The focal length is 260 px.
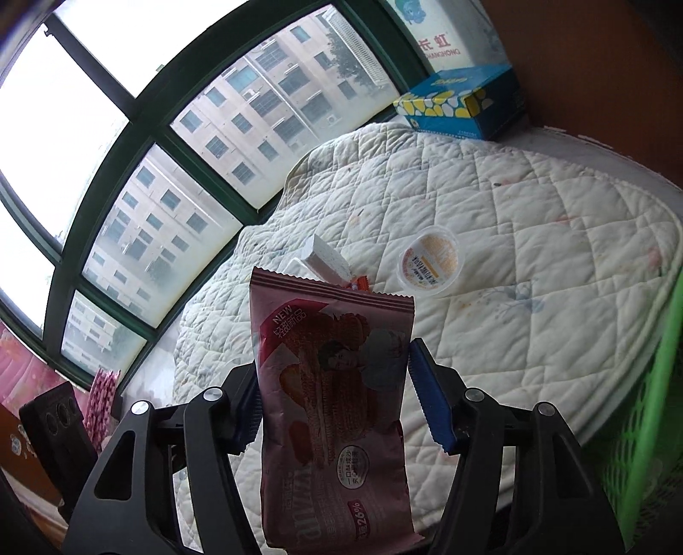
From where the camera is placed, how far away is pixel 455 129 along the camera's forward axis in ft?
1.173

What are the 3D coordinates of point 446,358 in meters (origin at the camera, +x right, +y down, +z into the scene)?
(0.085, 0.069, 0.200)

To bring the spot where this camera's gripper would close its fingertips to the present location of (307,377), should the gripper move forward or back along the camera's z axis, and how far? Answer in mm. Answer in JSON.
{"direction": "back", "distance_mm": 32}

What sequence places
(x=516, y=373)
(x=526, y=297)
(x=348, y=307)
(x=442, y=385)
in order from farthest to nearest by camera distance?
(x=526, y=297) → (x=516, y=373) → (x=348, y=307) → (x=442, y=385)

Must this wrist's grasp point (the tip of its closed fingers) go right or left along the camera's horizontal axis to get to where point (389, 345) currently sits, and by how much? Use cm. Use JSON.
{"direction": "right", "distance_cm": 2.0}

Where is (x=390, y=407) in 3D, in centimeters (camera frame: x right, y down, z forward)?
(2.2, 6.1, 11.0)

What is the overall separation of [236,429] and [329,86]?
77.6 cm

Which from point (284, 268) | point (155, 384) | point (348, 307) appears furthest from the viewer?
point (155, 384)

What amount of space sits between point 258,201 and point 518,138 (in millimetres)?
664

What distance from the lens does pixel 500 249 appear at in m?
0.221

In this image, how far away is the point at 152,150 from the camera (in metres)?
0.512

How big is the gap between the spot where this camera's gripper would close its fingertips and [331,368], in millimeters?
27

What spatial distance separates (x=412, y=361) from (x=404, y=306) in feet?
0.090

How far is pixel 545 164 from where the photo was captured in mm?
229

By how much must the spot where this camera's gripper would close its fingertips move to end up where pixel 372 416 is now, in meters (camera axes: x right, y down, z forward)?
(0.011, 0.026, -0.024)

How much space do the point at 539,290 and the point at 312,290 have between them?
187mm

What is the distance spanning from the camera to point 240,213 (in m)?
0.691

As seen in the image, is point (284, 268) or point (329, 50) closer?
point (284, 268)

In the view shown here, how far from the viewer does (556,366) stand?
0.439 ft

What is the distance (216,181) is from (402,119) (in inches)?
19.60

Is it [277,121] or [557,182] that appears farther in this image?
[277,121]

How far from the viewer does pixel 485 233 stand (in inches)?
9.55

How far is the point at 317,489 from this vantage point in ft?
0.258

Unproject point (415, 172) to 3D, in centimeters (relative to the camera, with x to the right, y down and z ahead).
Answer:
(11.3, -16.3, 38.2)

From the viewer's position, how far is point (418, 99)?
37.7 centimetres

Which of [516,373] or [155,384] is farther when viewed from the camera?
[155,384]

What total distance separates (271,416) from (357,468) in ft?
0.149
